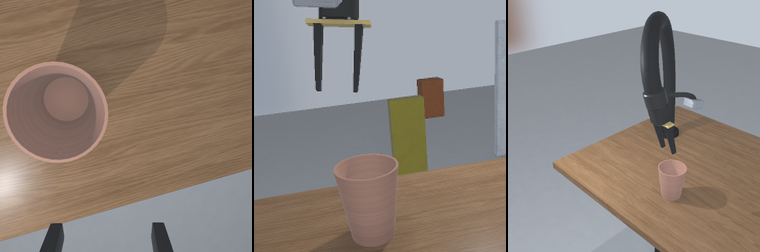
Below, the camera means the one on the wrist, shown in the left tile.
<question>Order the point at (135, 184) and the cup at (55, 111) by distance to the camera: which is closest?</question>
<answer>the cup at (55, 111)</answer>
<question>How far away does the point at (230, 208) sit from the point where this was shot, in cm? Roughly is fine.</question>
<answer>132 centimeters</answer>
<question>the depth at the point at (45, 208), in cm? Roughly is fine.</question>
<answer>34 centimeters</answer>
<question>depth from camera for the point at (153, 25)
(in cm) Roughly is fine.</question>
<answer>30 centimeters</answer>
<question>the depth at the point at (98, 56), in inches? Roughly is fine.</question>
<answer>12 inches</answer>
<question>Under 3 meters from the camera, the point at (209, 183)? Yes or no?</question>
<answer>yes</answer>
